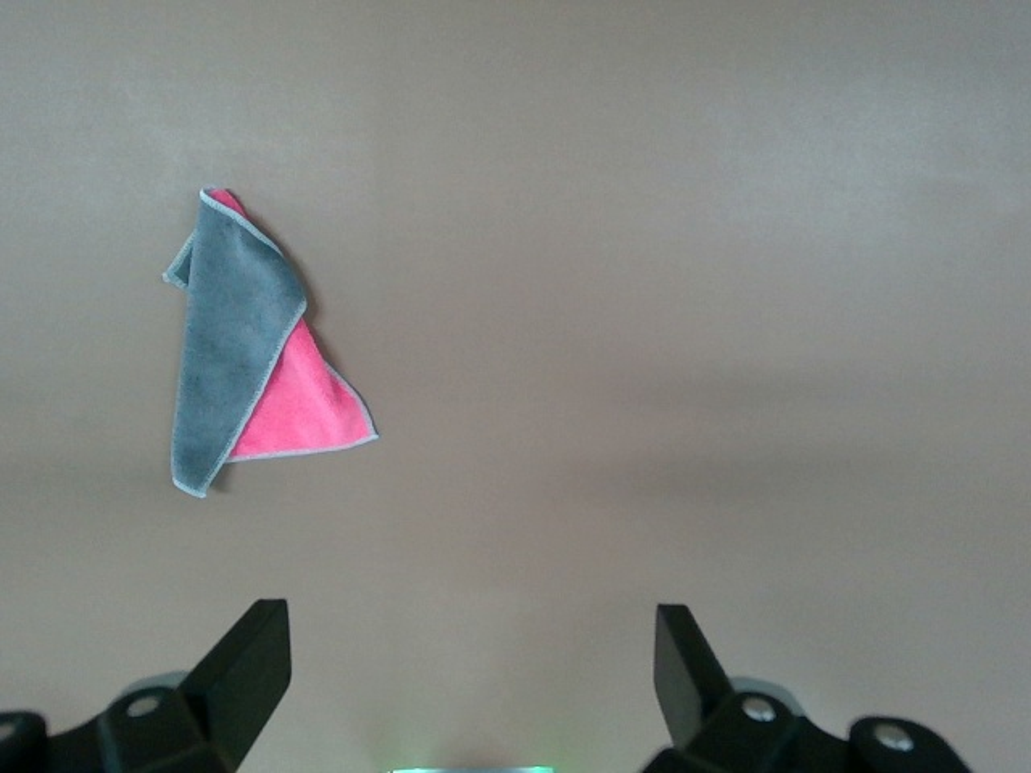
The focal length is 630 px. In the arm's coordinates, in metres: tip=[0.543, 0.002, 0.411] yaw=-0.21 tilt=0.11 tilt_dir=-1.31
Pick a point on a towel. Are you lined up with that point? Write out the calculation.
Towel: pixel (260, 395)
Going straight down, the gripper lands at: (481, 361)
Error right in the image ≈ -0.196 m
Error up in the image ≈ -0.024 m
Image right, in the arm's axes = (cos(yaw), sin(yaw)) = (cos(-0.21), sin(-0.21)) = (0.978, -0.208)
Image up, in the arm's axes = (-sin(yaw), cos(yaw)) = (0.208, 0.978)
Move = error right × image right + error up × image up = -0.196 × (0.978, -0.208) + (-0.024) × (0.208, 0.978) = (-0.197, 0.017) m
Goal = tip + move = (0.543, 0.002) + (-0.197, 0.017) = (0.346, 0.019) m
Distance to move = √((-0.197)² + 0.017²) = 0.198 m
Lined up (within 0.02 m)? 0.198 ≥ 0.02, so no
